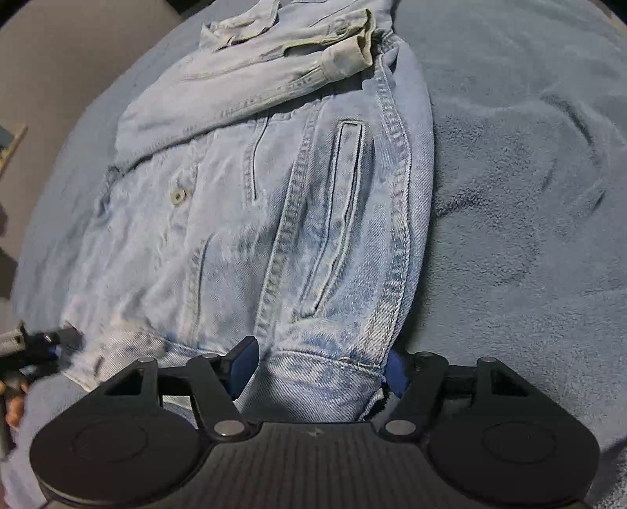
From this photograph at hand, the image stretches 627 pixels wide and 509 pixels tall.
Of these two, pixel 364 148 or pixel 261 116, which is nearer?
pixel 364 148

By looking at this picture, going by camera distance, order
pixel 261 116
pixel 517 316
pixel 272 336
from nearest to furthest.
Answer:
1. pixel 517 316
2. pixel 272 336
3. pixel 261 116

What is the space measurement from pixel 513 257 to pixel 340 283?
10.9 centimetres

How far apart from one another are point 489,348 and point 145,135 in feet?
1.63

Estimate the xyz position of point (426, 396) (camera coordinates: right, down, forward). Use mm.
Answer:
(29, 33, 68)

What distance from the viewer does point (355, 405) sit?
0.13 m

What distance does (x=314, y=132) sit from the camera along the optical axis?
0.20 meters

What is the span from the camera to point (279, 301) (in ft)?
0.61

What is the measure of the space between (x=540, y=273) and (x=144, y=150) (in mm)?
485

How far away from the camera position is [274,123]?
245 millimetres

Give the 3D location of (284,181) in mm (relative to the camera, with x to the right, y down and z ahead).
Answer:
(-21, -64, 201)

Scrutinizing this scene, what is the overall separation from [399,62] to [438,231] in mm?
184

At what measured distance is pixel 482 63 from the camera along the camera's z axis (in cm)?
19.4

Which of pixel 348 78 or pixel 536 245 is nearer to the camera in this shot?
pixel 536 245

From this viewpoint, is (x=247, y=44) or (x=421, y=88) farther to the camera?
(x=247, y=44)

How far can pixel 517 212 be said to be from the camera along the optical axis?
153mm

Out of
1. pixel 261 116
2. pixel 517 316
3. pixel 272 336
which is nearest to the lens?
pixel 517 316

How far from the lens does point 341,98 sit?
21.5cm

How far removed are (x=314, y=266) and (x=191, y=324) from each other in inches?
3.87

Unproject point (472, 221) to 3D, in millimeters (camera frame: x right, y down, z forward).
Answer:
(99, -31, 164)

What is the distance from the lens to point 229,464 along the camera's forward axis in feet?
0.15

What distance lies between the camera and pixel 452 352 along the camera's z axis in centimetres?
14.6

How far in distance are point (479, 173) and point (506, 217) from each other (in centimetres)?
3.7
